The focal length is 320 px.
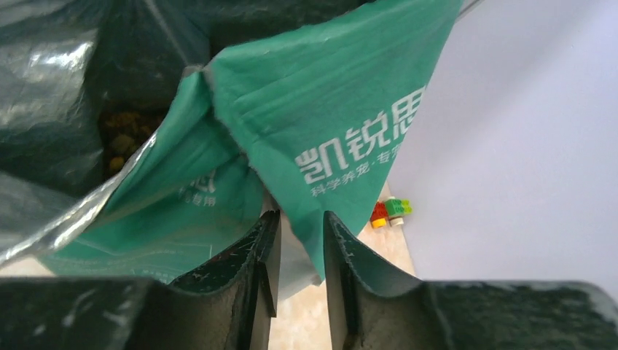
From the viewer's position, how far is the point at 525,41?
0.55 m

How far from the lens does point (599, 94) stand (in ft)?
1.55

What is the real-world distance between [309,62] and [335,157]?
1.68 inches

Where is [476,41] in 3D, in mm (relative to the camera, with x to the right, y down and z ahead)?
(332, -270, 621)

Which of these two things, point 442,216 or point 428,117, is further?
point 428,117

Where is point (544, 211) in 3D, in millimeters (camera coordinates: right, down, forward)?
(384, 55, 509)

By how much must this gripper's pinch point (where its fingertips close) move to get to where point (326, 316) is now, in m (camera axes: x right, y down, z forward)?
(0.029, 0.188, 0.323)

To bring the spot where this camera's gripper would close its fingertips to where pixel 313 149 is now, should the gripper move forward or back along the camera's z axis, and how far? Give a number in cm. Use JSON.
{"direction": "back", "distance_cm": 1.8}

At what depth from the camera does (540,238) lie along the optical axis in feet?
1.67

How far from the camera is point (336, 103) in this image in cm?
12.2

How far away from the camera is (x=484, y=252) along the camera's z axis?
56.9 cm

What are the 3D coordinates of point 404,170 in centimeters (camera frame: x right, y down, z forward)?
(21.7, -1.4, 71.4)

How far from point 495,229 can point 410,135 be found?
0.26 meters

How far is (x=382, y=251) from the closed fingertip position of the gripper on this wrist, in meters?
0.51

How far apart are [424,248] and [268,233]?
2.010 feet

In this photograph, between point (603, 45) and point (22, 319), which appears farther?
point (603, 45)

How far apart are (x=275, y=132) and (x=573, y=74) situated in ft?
1.95

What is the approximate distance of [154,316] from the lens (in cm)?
3.5

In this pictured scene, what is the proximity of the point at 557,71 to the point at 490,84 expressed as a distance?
102mm

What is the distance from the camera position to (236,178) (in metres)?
0.14

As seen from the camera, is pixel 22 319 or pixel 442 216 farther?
pixel 442 216

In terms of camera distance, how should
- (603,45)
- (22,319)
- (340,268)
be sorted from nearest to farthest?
(22,319) → (340,268) → (603,45)

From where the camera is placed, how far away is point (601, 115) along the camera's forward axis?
1.536ft

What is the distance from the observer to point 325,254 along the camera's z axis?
0.13m

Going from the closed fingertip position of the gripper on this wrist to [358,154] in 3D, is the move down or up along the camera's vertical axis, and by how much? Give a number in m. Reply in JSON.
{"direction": "up", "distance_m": 0.030}

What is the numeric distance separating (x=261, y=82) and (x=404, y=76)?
0.188ft

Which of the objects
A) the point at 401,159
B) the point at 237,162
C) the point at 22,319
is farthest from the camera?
the point at 401,159
